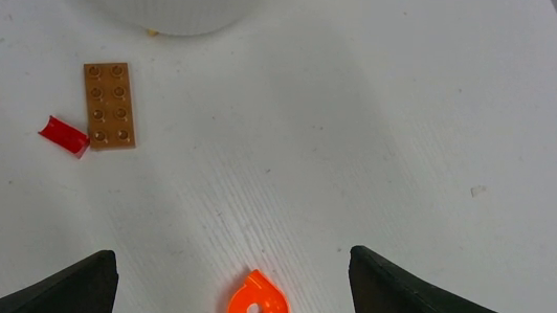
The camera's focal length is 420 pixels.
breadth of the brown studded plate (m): 0.031
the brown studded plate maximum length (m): 0.063
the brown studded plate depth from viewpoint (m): 0.302
